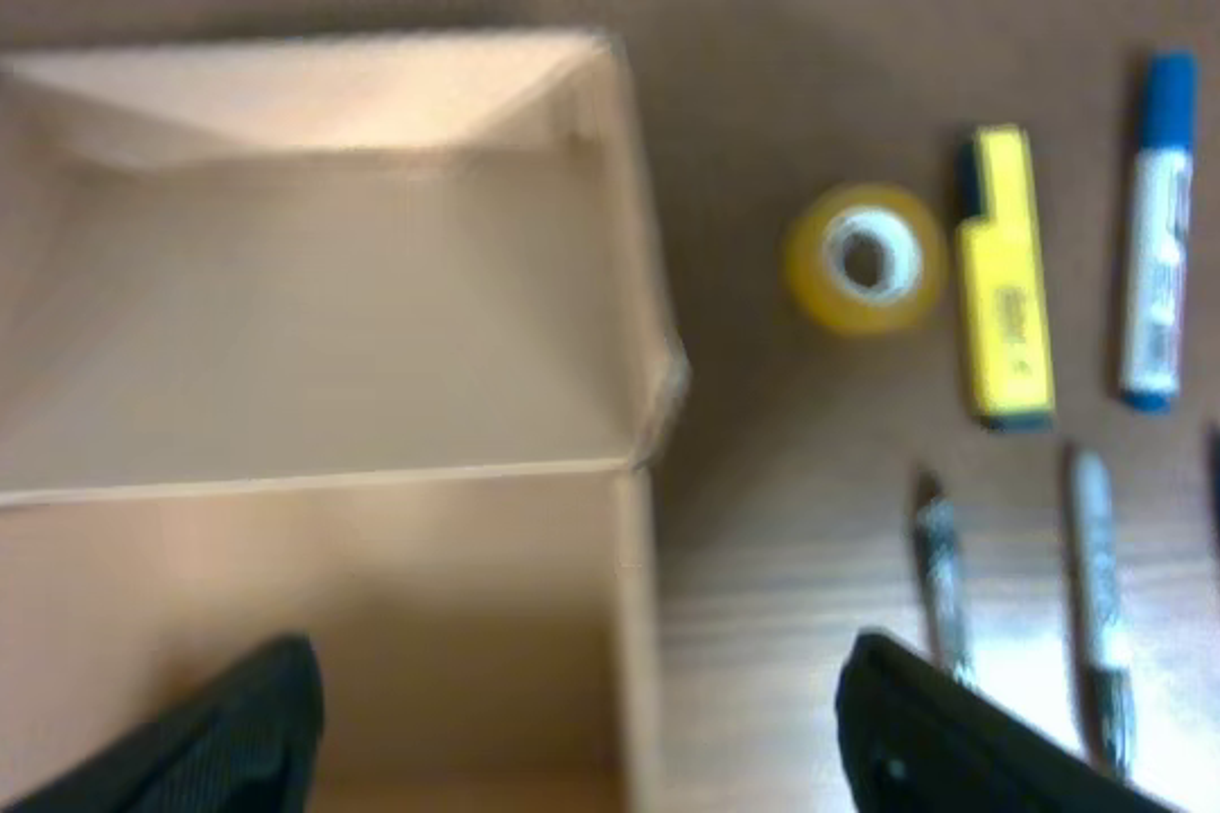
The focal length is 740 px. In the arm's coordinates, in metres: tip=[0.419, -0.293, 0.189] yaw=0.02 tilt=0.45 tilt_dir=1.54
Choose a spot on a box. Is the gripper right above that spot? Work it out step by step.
Box: pixel (279, 369)
Spot straight below the gripper: (578, 486)
Offset right in the picture ≈ -0.089 m
Offset up in the picture ≈ 0.043 m
Picture right, in the arm's axes = (cos(yaw), sin(yaw)) = (cos(0.02), sin(0.02)) = (1.000, 0.020)
Picture up, in the arm's axes = (-sin(yaw), cos(yaw)) = (-0.020, 1.000)
Move = offset right × picture right + offset up × picture up = -0.089 × (1.000, 0.020) + 0.043 × (-0.020, 1.000) = (-0.090, 0.041) m
Goal = tip + move = (0.419, -0.293) + (-0.090, 0.041) = (0.329, -0.252) m
Distance to move = √((-0.090)² + 0.041²) = 0.099 m
Lined up (within 0.02 m)? 0.099 ≥ 0.02, so no
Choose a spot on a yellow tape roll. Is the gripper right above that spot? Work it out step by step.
Yellow tape roll: pixel (866, 260)
Spot straight below the gripper: (578, 486)
Offset right in the picture ≈ 0.116 m
Offset up in the picture ≈ 0.093 m
Picture right, in the arm's axes = (cos(yaw), sin(yaw)) = (cos(0.02), sin(0.02)) = (1.000, 0.020)
Picture up, in the arm's axes = (-sin(yaw), cos(yaw)) = (-0.020, 1.000)
Move = offset right × picture right + offset up × picture up = 0.116 × (1.000, 0.020) + 0.093 × (-0.020, 1.000) = (0.114, 0.095) m
Goal = tip + move = (0.419, -0.293) + (0.114, 0.095) = (0.533, -0.198) m
Distance to move = √(0.114² + 0.095²) = 0.148 m
Lined up (within 0.02 m)? 0.148 ≥ 0.02, so no
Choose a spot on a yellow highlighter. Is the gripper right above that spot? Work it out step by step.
Yellow highlighter: pixel (1006, 312)
Spot straight below the gripper: (578, 486)
Offset right in the picture ≈ 0.166 m
Offset up in the picture ≈ 0.071 m
Picture right, in the arm's axes = (cos(yaw), sin(yaw)) = (cos(0.02), sin(0.02)) = (1.000, 0.020)
Picture up, in the arm's axes = (-sin(yaw), cos(yaw)) = (-0.020, 1.000)
Move = offset right × picture right + offset up × picture up = 0.166 × (1.000, 0.020) + 0.071 × (-0.020, 1.000) = (0.165, 0.074) m
Goal = tip + move = (0.419, -0.293) + (0.165, 0.074) = (0.584, -0.219) m
Distance to move = √(0.165² + 0.074²) = 0.181 m
Lined up (within 0.02 m)? 0.181 ≥ 0.02, so no
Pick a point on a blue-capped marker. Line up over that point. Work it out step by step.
Blue-capped marker: pixel (1166, 136)
Spot straight below the gripper: (578, 486)
Offset right in the picture ≈ 0.229 m
Offset up in the picture ≈ 0.139 m
Picture right, in the arm's axes = (cos(yaw), sin(yaw)) = (cos(0.02), sin(0.02)) = (1.000, 0.020)
Picture up, in the arm's axes = (-sin(yaw), cos(yaw)) = (-0.020, 1.000)
Move = offset right × picture right + offset up × picture up = 0.229 × (1.000, 0.020) + 0.139 × (-0.020, 1.000) = (0.226, 0.144) m
Goal = tip + move = (0.419, -0.293) + (0.226, 0.144) = (0.645, -0.149) m
Distance to move = √(0.226² + 0.144²) = 0.268 m
Lined up before the move (within 0.02 m)? 0.268 ≥ 0.02, so no
